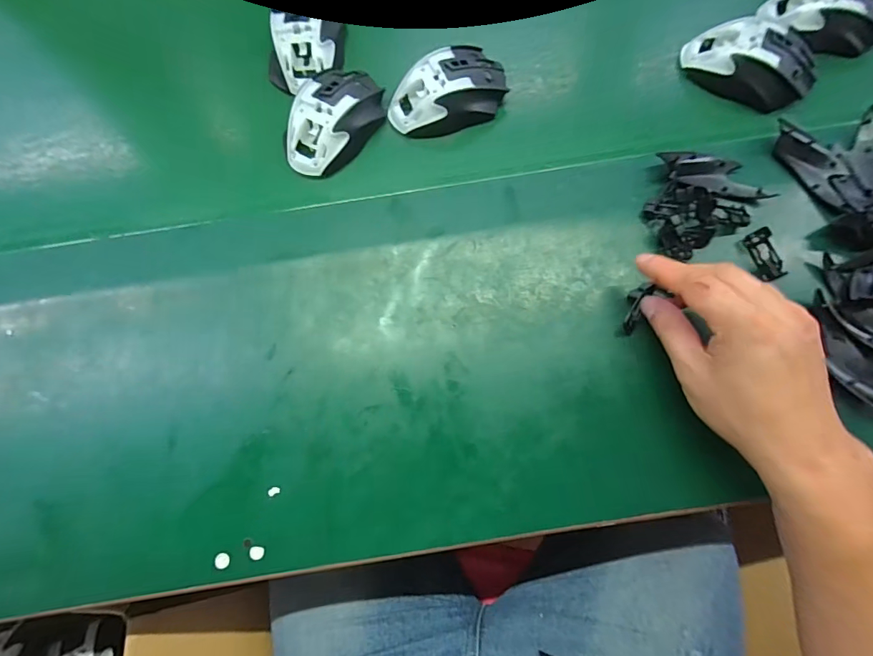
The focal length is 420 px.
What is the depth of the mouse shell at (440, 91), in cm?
40.0
